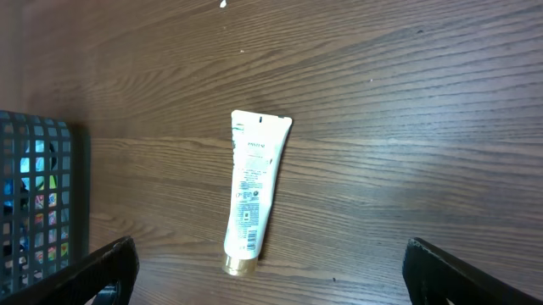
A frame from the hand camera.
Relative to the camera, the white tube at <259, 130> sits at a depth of 14 inches.
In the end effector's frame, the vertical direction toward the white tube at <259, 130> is down.
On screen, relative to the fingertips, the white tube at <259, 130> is higher.
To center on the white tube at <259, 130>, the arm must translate left.
